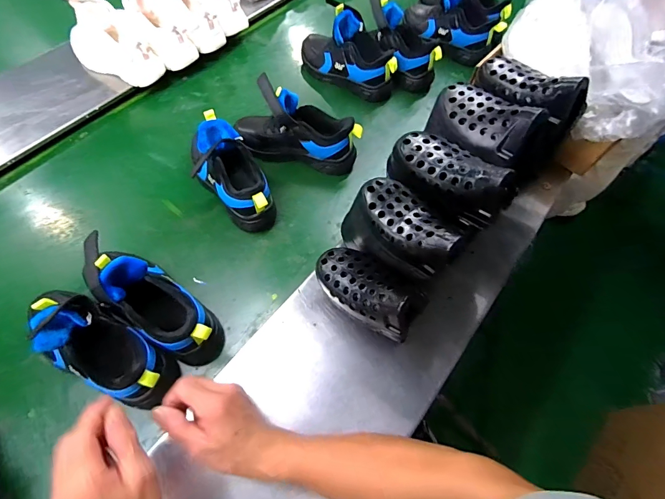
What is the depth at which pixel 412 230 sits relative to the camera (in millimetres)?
401

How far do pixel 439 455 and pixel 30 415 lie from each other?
1.696 ft

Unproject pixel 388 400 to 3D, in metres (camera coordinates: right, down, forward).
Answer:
(0.072, 0.196, 0.493)

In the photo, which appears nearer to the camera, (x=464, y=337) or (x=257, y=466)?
(x=257, y=466)

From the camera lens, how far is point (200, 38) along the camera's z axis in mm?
768

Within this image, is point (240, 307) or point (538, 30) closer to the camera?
point (240, 307)

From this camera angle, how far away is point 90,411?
326mm

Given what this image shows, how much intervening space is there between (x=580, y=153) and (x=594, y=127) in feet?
0.201

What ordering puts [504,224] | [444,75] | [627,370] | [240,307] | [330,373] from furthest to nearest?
[627,370] → [444,75] → [504,224] → [240,307] → [330,373]

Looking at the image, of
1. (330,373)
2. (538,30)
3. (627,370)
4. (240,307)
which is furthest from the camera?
(627,370)

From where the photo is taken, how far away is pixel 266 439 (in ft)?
1.258

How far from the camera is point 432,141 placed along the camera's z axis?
0.455 m

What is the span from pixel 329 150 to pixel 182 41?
396 mm

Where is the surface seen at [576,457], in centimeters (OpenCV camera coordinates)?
(69.8, 59.7, 113.1)

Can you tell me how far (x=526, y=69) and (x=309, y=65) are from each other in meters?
0.456

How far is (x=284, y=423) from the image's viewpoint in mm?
476

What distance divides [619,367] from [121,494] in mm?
1764

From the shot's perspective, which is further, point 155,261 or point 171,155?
point 171,155

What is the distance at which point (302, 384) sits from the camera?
0.503 m

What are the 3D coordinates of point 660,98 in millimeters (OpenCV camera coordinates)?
(504, -235, 593)

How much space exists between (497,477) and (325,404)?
8.41 inches

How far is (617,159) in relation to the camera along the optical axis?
4.447 feet

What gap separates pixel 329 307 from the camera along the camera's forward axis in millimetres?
541
